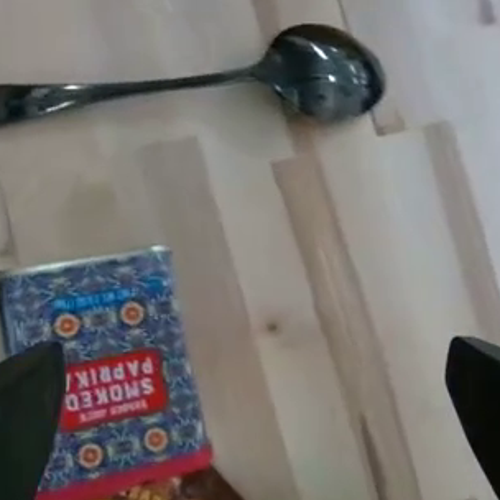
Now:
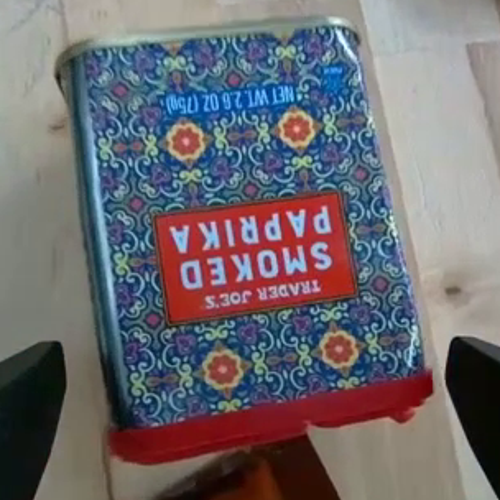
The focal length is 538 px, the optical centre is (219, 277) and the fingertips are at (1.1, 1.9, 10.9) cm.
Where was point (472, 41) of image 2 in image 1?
[275, 159]
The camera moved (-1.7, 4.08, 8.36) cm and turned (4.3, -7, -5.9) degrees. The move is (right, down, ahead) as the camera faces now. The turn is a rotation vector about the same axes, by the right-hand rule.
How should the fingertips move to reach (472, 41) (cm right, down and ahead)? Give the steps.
Same point in image 1: (275, 159)
Lens distortion: small
Corrected for the turn = (275, 159) rotated by (-4.3, 7, 5.9) degrees = (351, 208)
Parallax in y = 208 - 41 = 167 px
Pixels from centre = 208 - 277 = -69 px
Depth = (focal length * move down - pixels from centre * move ahead) / parallax = (538 * 4.08 - (-69) * 8.36) / 167 = (2195.04 - (-576.84)) / 167 = 2771.88 / 167 = 16.6 cm
Right of the camera ≈ 7.9 cm
Down from the camera ≈ -7.4 cm
From the fingertips = (right, down, depth) - fingertips = (7.9, -7.4, 16.6) - (1.1, 1.9, 10.9) = (6.8, -9.3, 5.7) cm
Is that point where the fingertips would close? no
